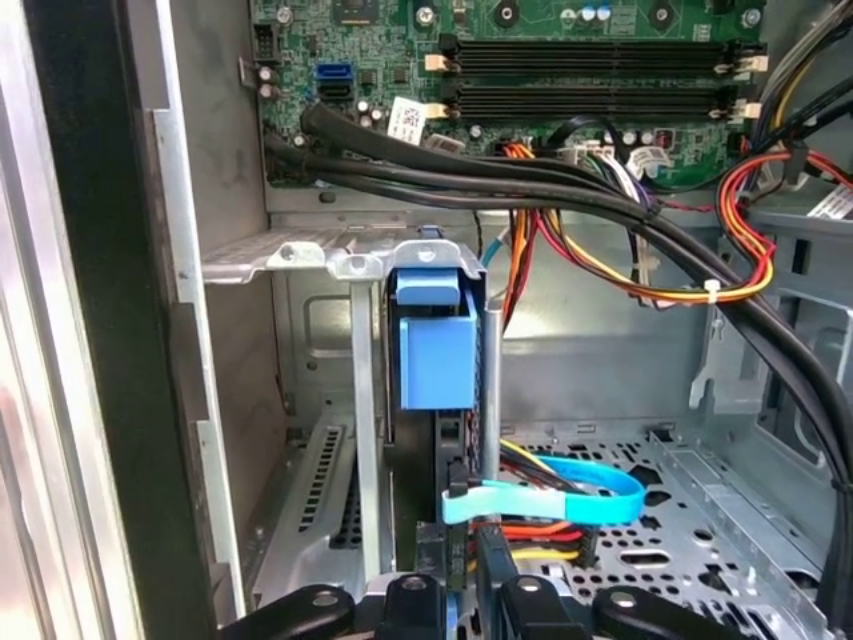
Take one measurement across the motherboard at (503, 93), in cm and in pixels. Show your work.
Real size ~ 23.2 cm
Endpoints: (259, 93), (749, 93)
Size in pixels = 749 - 259 = 490 px
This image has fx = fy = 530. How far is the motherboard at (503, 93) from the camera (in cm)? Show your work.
Depth = focal length * real size / size in pixels = 530 * 23.2 / 490 = 25.1 cm
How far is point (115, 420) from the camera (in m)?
0.131
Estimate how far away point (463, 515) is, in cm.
14.9
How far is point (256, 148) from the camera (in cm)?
25.5
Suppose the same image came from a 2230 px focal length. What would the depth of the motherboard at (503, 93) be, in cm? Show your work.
Depth = focal length * real size / size in pixels = 2230 * 23.2 / 490 = 105.6 cm
